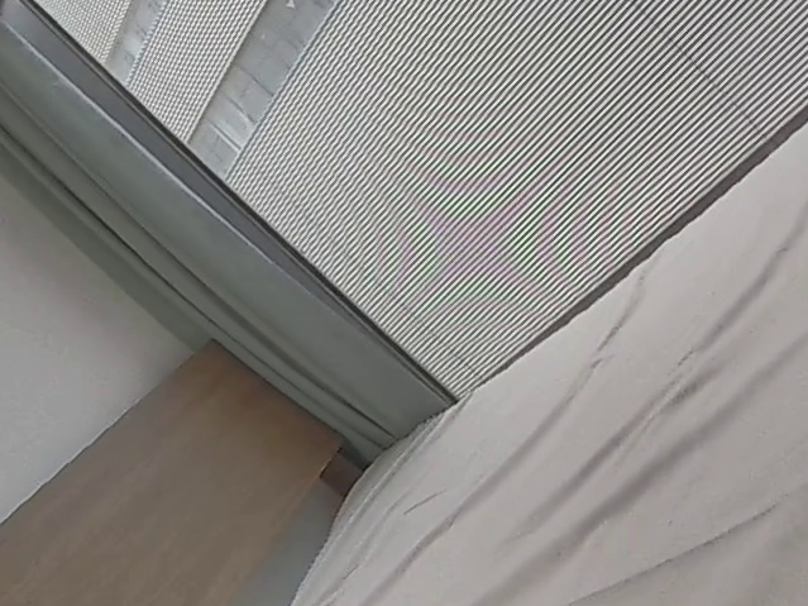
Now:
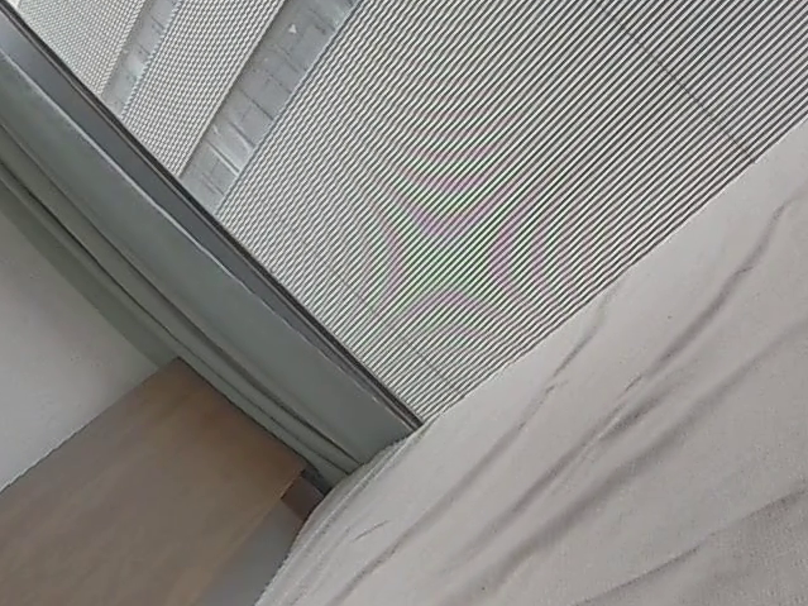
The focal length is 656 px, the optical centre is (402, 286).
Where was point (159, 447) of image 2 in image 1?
[201, 429]
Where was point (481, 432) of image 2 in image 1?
[526, 406]
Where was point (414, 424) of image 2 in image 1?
[449, 399]
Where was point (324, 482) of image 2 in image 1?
[361, 459]
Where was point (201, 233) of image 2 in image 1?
[234, 217]
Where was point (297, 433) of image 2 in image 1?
[335, 411]
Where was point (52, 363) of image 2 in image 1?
[89, 350]
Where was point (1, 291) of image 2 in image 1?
[35, 281]
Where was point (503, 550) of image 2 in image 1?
[574, 518]
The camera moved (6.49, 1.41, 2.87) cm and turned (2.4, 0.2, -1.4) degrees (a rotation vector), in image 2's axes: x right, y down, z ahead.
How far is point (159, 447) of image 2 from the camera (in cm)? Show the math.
Same point in image 1: (201, 429)
Lens distortion: too large to triangulate
Depth ≈ 129.0 cm
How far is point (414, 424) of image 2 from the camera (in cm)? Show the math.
Same point in image 1: (449, 399)
Lens distortion: small
Corrected for the turn = (449, 399) rotated by (-2.4, -0.2, 1.4) degrees = (444, 429)
Parallax in x = 444 - 414 = 30 px
Pixels from centre = 444 - 402 = 42 px
Depth = (focal length · move right - pixels from centre · move ahead) / parallax = (656 · 6.49 - 42 · 2.87) / 30 = (4257.44 - 120.54) / 30 = 4136.9 / 30 = 137.9 cm
